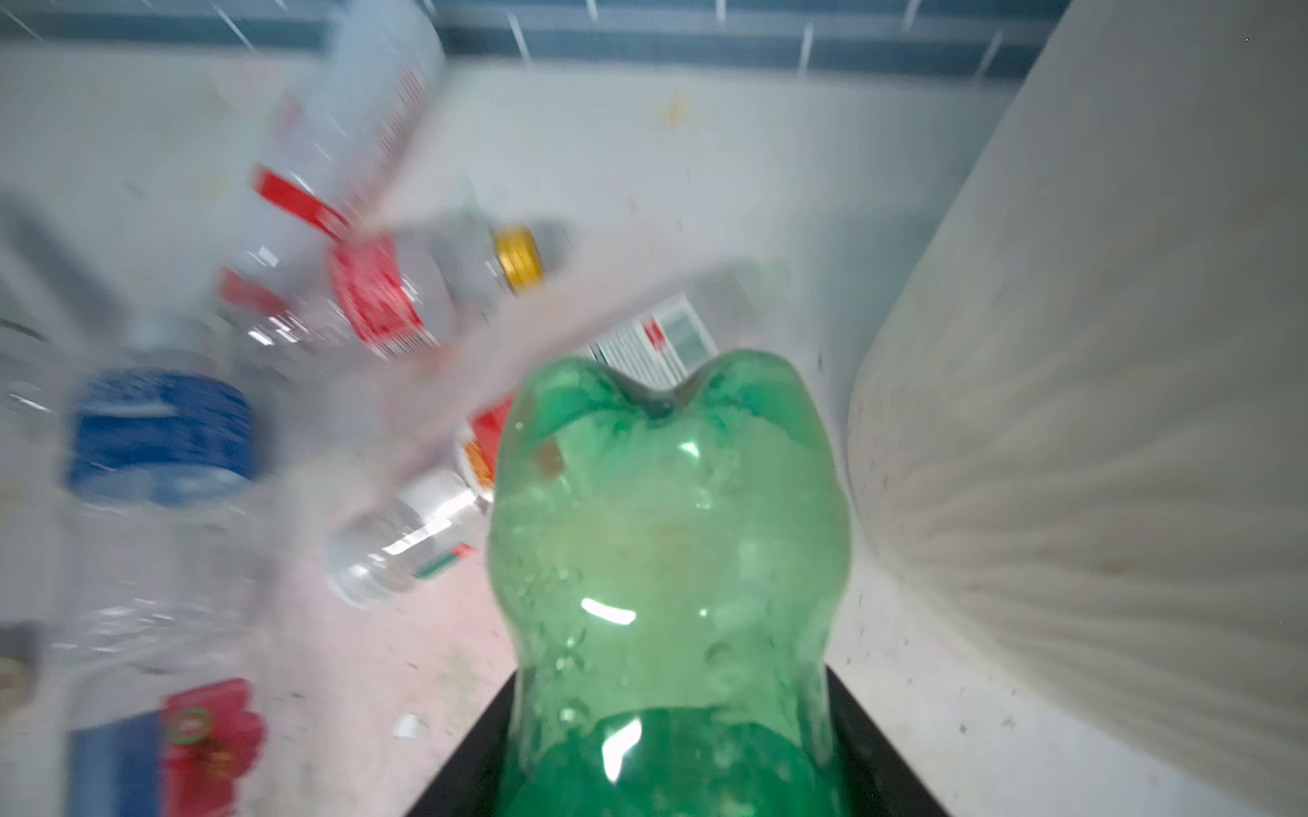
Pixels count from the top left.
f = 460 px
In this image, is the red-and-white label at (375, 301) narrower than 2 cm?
Nope.
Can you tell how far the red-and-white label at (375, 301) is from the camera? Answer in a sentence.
The red-and-white label at (375, 301) lies at roughly 22.7 cm from the camera.
